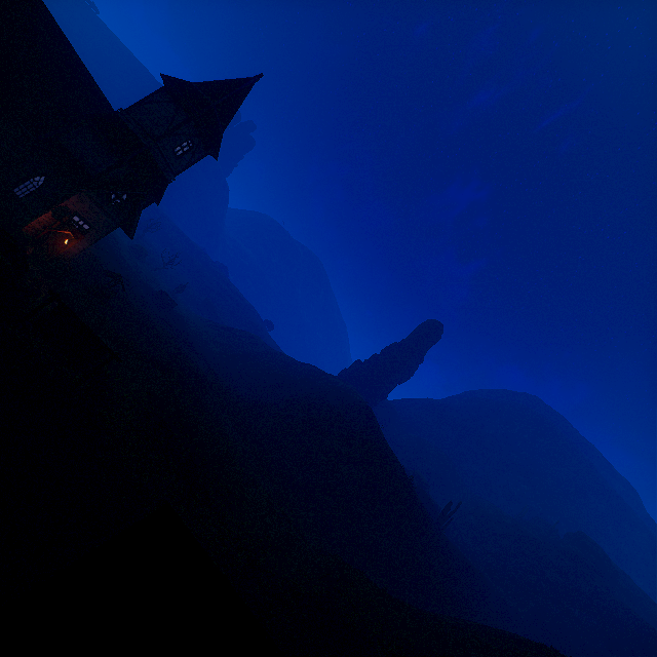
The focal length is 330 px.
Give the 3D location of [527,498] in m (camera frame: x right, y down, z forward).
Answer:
(47.01, 40.21, 77.75)

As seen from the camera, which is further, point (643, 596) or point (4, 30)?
point (643, 596)

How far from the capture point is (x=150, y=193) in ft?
74.3

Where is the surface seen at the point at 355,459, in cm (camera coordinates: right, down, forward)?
(294, 1416, 3553)

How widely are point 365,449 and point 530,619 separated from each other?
2922 cm

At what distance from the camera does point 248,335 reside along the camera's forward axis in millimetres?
72250

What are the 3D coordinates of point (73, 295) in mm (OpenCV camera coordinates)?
(-16417, -2147, 21141)

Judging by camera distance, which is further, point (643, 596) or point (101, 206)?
point (643, 596)

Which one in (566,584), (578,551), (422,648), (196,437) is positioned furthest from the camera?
(578,551)

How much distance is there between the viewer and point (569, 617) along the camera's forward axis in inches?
1591

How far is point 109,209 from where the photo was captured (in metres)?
21.7

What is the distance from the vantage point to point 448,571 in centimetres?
3534

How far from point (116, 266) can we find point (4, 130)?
72.2 feet

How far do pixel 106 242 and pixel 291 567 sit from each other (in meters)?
45.5

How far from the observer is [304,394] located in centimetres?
4959

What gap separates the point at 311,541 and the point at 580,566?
4972cm

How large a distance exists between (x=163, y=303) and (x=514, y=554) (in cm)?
6515

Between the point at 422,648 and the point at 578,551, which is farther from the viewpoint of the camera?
the point at 578,551

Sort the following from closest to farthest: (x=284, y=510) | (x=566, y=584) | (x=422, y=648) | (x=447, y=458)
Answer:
(x=422, y=648), (x=284, y=510), (x=566, y=584), (x=447, y=458)

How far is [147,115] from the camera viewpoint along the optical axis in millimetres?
21234

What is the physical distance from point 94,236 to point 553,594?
6468cm

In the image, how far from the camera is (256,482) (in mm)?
24047

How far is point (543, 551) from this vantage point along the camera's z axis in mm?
49500
